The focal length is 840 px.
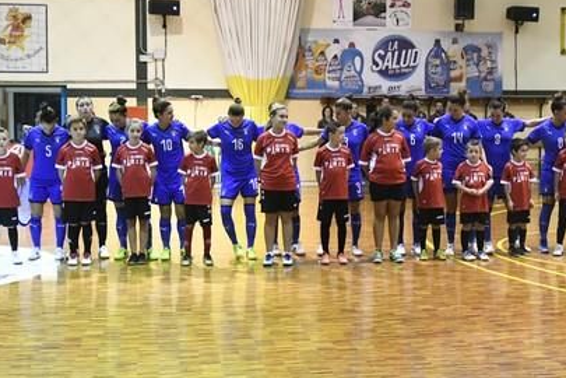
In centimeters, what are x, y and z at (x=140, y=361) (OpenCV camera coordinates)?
(-87, 106, 528)

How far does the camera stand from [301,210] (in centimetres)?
1451

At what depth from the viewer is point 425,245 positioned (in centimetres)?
937

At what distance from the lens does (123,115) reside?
899 centimetres

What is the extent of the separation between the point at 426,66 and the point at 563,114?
11.0m

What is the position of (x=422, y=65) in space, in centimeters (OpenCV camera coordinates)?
(334, -296, 1989)

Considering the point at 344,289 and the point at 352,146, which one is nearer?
the point at 344,289

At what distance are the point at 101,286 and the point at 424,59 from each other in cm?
1368

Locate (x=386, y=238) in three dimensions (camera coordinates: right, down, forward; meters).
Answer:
(1.34, 0.64, 10.82)

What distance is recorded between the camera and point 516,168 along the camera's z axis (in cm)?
904

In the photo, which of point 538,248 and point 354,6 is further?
point 354,6

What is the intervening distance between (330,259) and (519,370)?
4.35 m

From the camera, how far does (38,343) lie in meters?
5.78

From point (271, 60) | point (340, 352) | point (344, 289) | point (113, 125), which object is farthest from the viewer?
point (271, 60)

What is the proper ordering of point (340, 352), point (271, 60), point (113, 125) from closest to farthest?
1. point (340, 352)
2. point (113, 125)
3. point (271, 60)

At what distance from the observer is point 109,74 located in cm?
1937

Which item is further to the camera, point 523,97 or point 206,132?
point 523,97

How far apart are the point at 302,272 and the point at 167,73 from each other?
1185cm

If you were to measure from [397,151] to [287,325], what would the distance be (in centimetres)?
307

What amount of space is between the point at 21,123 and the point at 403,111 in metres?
12.7

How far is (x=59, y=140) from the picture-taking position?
8.87 meters

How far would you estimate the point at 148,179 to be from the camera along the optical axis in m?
8.63

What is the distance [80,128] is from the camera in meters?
8.56
